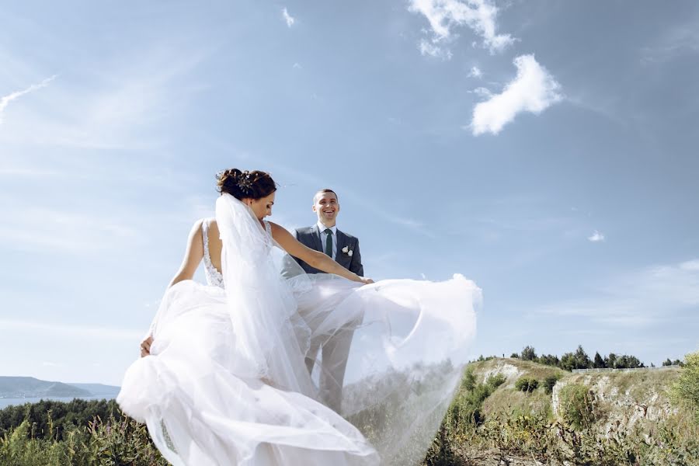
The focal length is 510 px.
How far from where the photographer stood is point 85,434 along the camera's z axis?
6371 millimetres

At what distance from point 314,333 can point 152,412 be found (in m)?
1.48

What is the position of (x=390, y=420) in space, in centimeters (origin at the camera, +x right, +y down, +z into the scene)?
(37, 169, 461)

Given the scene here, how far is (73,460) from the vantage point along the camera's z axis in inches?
226

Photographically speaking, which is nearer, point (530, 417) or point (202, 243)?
point (202, 243)

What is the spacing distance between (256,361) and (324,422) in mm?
738

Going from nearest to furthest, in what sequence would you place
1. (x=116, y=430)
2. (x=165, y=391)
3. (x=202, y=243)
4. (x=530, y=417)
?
1. (x=165, y=391)
2. (x=202, y=243)
3. (x=116, y=430)
4. (x=530, y=417)

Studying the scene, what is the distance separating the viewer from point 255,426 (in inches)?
133

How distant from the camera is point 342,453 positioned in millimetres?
3400

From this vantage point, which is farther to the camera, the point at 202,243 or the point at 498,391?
the point at 498,391

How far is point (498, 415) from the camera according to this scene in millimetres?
8695

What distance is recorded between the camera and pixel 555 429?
7.36 meters

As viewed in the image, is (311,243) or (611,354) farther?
(611,354)

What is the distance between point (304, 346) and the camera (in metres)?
4.43

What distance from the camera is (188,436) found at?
363 centimetres

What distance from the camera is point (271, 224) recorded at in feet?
15.8

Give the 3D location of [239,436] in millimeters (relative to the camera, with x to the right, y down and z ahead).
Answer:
(-724, 1342, 3373)

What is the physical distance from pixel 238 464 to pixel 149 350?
1.36 m

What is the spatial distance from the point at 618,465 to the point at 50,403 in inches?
636

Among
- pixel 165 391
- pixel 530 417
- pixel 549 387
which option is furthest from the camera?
pixel 549 387

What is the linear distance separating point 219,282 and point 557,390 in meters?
34.5

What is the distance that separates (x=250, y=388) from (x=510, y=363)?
1674 inches

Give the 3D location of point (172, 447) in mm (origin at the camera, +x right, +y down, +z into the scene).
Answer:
(-1332, 1619, 3861)
